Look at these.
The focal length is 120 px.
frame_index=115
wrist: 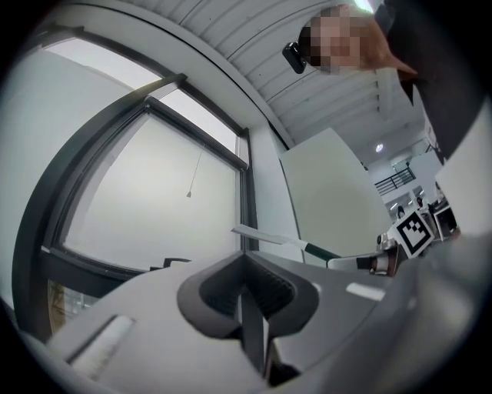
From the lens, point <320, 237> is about eighteen inches away.
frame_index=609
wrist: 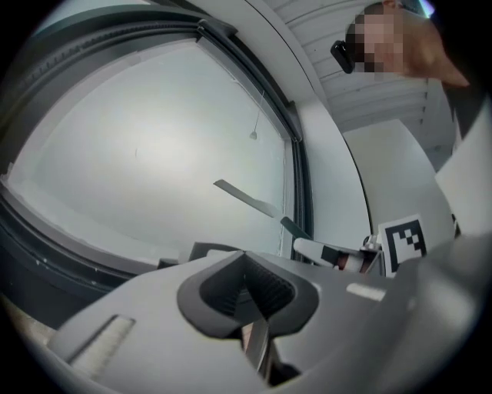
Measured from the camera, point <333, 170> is twenty inches away.
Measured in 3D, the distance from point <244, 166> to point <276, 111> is sixteen inches.
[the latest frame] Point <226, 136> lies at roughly twelve inches from the camera.
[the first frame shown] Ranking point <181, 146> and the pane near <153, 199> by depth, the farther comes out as point <181, 146>.
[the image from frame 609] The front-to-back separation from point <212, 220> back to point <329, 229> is seven inches.
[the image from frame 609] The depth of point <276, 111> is twenty inches.
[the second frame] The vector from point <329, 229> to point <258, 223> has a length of thirteen inches.
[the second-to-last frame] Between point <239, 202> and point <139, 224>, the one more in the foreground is point <139, 224>.
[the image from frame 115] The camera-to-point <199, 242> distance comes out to twenty inches.
